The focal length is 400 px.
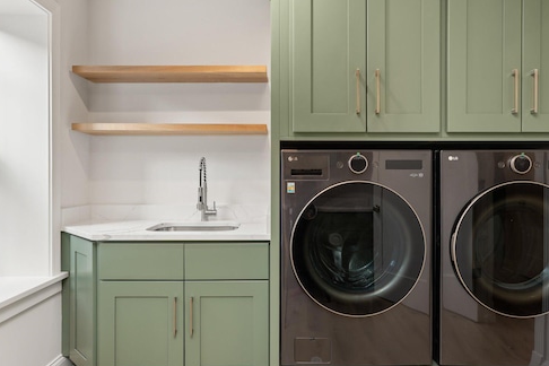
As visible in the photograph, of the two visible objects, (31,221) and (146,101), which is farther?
(146,101)

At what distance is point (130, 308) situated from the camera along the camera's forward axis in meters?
2.02

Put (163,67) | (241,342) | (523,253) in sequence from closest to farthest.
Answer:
(523,253) < (241,342) < (163,67)

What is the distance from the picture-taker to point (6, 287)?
201 centimetres

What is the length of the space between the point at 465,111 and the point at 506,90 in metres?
0.19

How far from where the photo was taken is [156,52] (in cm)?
266

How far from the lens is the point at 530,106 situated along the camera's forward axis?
5.38ft

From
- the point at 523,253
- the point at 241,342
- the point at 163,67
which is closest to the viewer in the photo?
the point at 523,253

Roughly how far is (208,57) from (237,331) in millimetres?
1712

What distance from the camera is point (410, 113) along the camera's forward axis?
5.48 ft

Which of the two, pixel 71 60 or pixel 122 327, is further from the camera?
pixel 71 60

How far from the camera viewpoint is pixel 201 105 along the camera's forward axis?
2644mm

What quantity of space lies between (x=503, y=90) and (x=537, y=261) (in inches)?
28.9

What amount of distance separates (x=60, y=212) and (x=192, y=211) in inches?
29.6

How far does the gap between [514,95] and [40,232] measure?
2427mm

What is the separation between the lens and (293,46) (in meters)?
1.68

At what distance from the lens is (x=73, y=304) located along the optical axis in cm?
219

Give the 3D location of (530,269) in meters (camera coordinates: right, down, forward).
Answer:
(1.08, 0.36, 1.63)

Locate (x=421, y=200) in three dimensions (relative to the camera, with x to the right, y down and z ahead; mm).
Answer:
(620, 73, 1644)

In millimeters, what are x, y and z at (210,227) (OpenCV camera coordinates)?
(-397, 280, 2511)

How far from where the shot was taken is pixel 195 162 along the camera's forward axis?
265 cm

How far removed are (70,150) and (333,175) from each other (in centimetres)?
166

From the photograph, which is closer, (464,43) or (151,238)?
(464,43)
